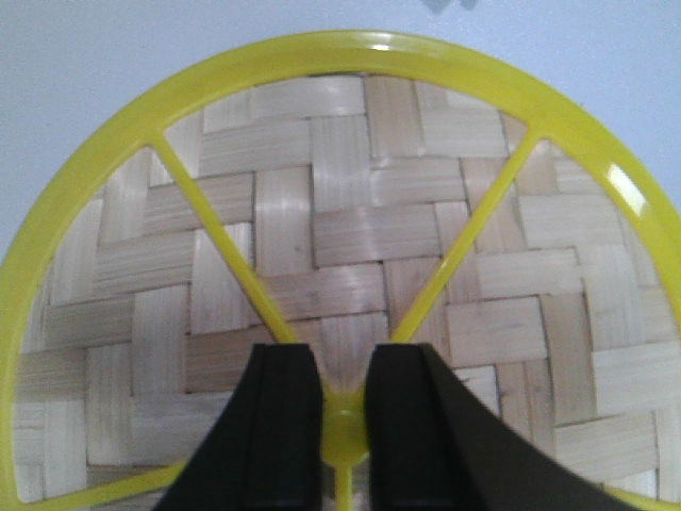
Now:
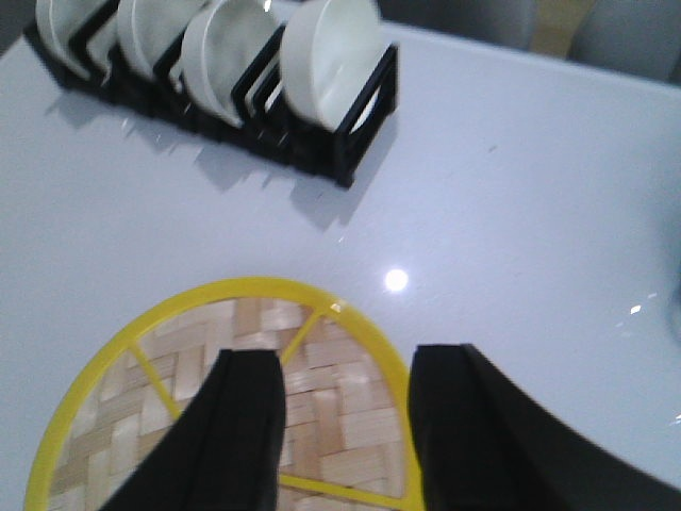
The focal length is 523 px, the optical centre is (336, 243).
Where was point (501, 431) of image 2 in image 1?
on the gripper
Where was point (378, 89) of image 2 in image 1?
out of view
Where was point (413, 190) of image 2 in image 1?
out of view
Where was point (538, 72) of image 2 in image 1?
out of view
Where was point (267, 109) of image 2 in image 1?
out of view
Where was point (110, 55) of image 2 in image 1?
out of view
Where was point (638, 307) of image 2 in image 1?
out of view
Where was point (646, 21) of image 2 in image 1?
out of view
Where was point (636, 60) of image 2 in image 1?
out of view
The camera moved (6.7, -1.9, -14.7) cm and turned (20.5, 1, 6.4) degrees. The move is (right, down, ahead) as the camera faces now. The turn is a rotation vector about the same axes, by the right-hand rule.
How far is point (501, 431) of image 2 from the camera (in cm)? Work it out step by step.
In image 1: it moves with the camera, so can't triangulate
Estimated depth ~ 8.3 cm
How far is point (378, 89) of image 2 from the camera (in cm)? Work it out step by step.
In image 1: out of view, so can't triangulate
Estimated depth ~ 52.4 cm
